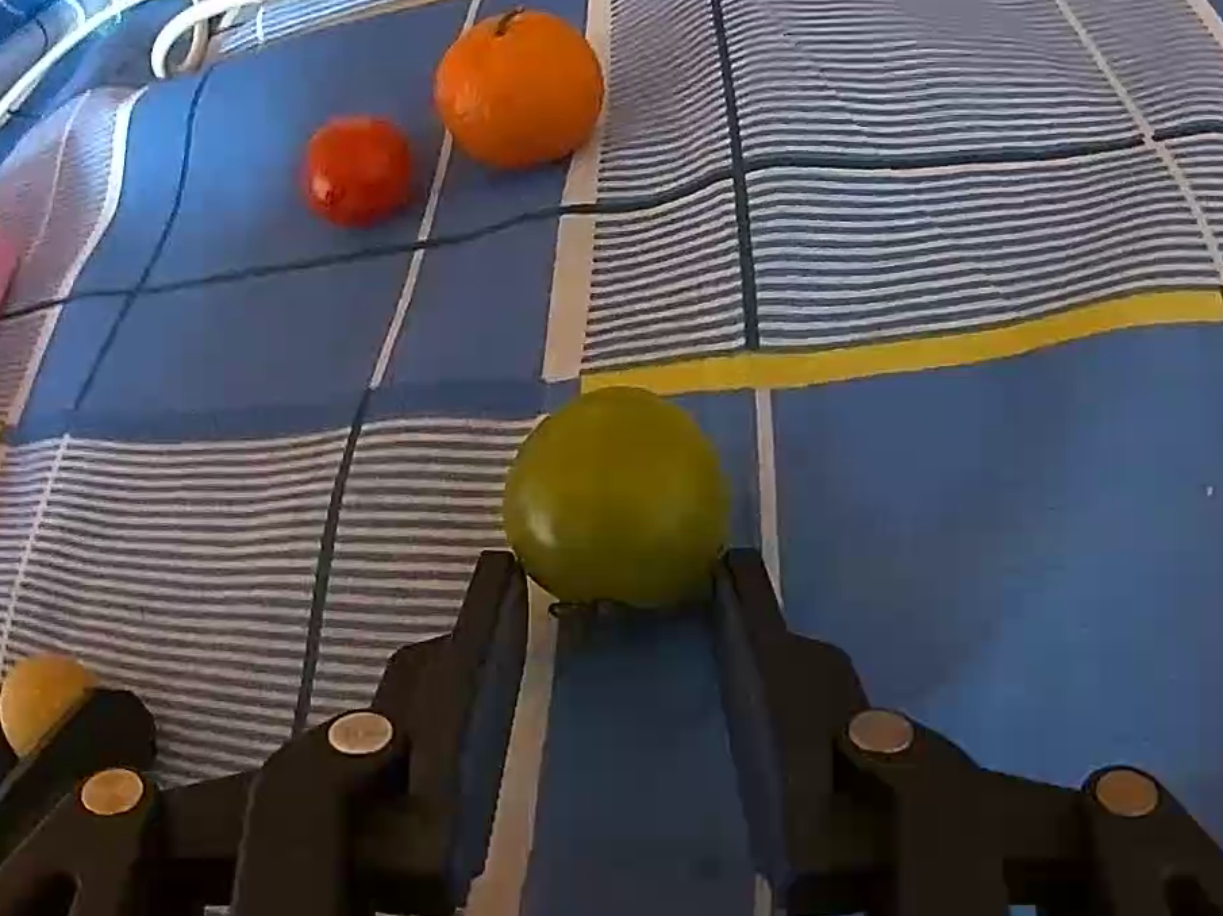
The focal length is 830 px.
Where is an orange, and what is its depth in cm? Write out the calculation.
Location: (518, 89)
Opposite edges: (441, 116), (597, 64)
Size in pixels = √((597 - 441)² + (116 - 64)²) = 164 px
Actual size ≈ 3.8 cm
Distance from the camera = focal length · actual size / size in pixels = 830 · 3.8 / 164 = 19.2 cm
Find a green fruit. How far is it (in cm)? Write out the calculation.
Location: (616, 485)
Opposite edges: (503, 496), (727, 496)
Size in pixels = 727 - 503 = 224 px
Actual size ≈ 3.2 cm
Distance from the camera = focal length · actual size / size in pixels = 830 · 3.2 / 224 = 11.9 cm
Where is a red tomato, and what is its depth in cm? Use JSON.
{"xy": [353, 156], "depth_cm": 18.8}
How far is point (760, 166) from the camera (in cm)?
17.1
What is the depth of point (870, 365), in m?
0.14
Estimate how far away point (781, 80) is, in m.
0.18
